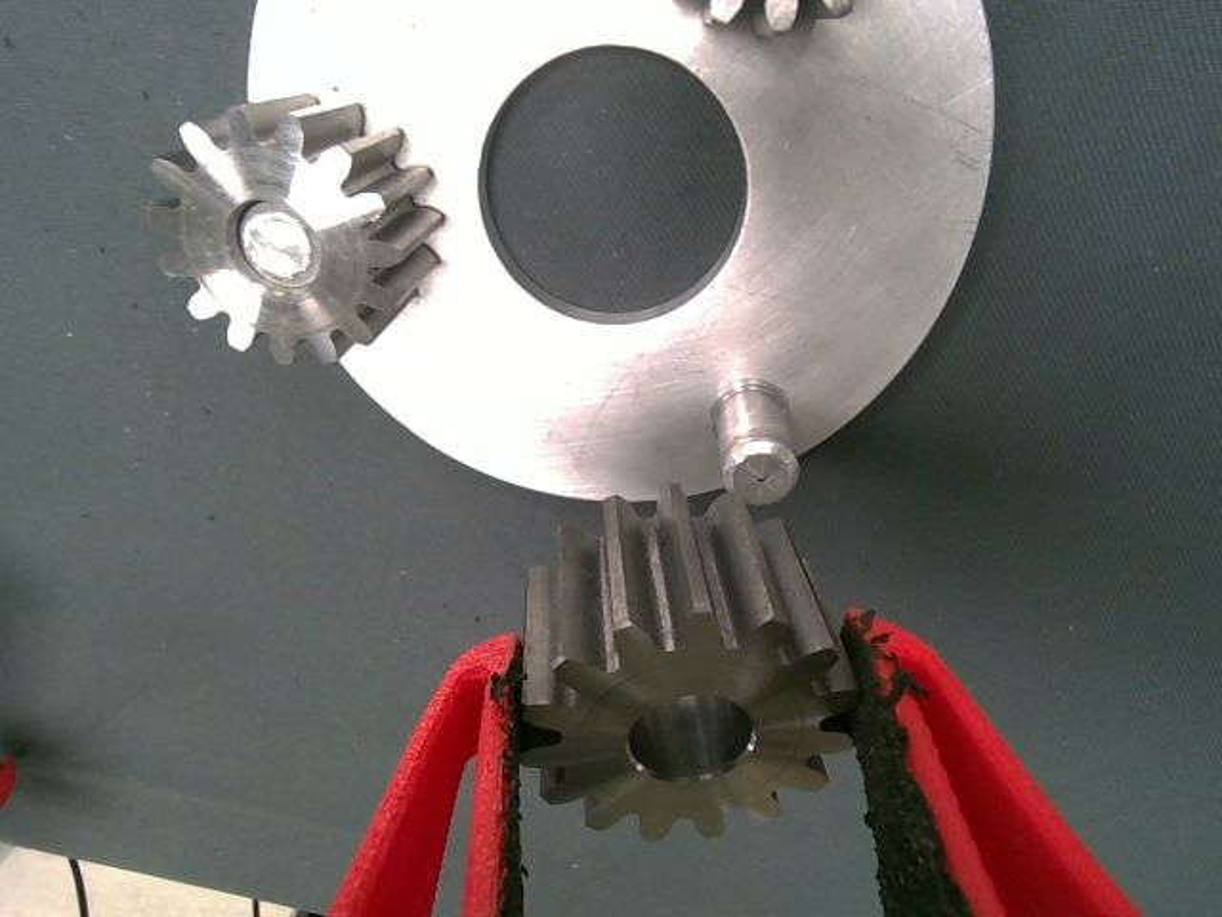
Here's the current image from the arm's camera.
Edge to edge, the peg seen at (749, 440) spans 1.4 cm.
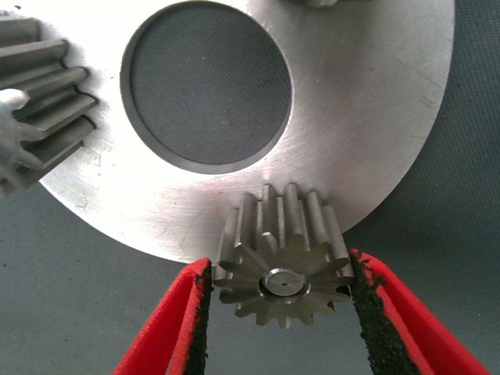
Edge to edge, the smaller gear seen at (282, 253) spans 3.9 cm.
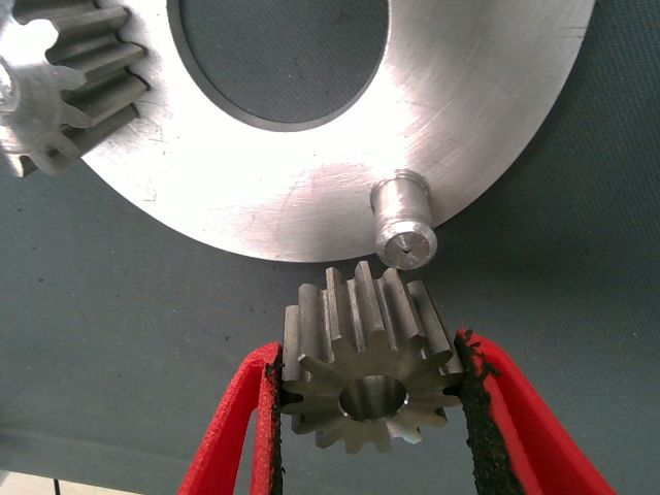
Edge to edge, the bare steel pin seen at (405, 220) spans 1.4 cm.
